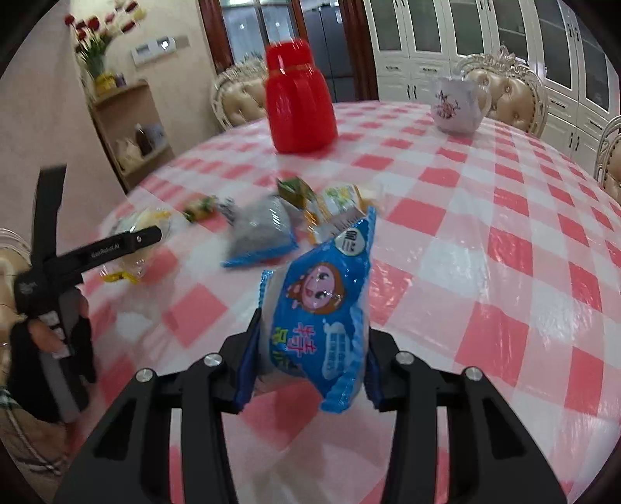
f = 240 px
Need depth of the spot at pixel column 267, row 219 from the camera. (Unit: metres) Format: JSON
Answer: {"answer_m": 0.224}
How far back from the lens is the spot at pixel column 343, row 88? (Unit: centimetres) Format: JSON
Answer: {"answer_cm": 228.1}
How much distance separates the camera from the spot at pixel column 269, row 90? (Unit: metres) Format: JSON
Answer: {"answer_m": 0.372}
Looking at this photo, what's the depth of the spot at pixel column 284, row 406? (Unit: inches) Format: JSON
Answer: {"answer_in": 5.0}
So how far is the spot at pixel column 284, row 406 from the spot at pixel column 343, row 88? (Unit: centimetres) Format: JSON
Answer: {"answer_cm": 299.2}
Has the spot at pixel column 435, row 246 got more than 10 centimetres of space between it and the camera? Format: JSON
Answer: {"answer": true}
